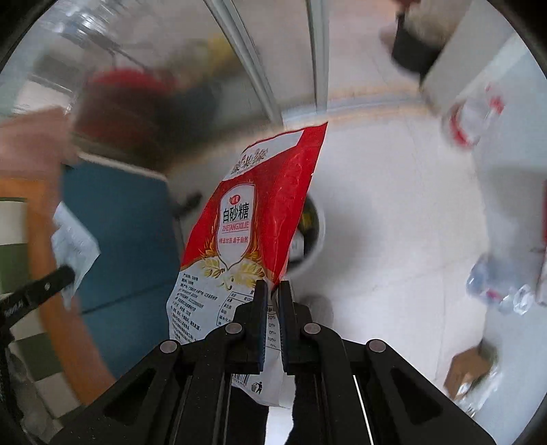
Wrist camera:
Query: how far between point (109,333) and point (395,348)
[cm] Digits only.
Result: 92.0
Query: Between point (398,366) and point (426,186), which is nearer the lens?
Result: point (398,366)
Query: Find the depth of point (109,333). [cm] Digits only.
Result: 31.1
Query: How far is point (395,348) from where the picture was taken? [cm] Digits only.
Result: 63.1
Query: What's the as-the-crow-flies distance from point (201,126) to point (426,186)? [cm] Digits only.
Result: 80.4
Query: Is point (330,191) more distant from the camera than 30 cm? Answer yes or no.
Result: Yes.
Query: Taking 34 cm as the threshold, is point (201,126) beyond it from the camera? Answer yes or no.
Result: Yes.
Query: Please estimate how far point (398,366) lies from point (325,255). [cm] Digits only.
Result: 64.5
